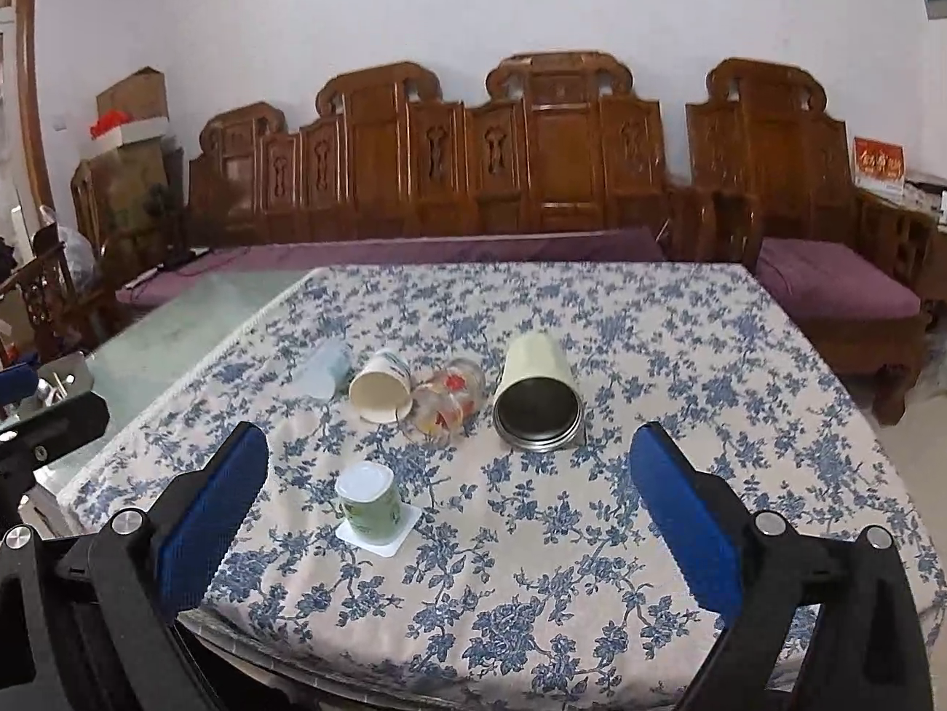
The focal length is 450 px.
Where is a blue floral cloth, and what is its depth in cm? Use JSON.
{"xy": [533, 593], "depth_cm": 28.9}
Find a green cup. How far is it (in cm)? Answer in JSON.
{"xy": [368, 494], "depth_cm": 33.2}
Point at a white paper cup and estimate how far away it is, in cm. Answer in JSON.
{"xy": [380, 389], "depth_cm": 49.8}
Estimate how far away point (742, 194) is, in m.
0.887
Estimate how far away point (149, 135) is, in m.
1.729
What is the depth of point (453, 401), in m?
0.454
